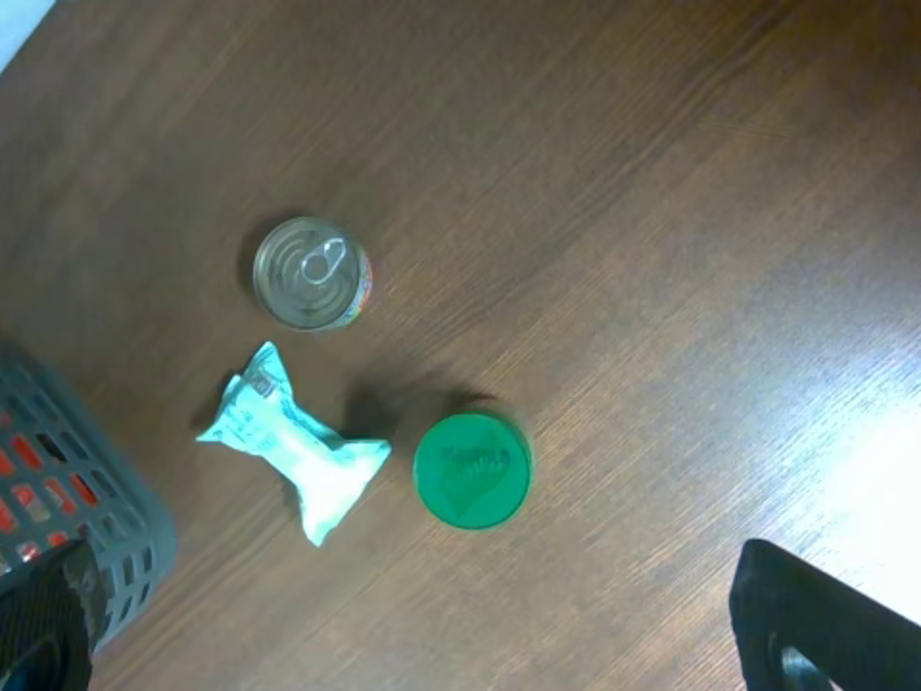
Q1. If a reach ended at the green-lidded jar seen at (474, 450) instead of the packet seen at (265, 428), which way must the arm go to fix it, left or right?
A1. left

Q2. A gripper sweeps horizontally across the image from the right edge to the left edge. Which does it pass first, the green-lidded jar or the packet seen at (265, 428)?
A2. the green-lidded jar

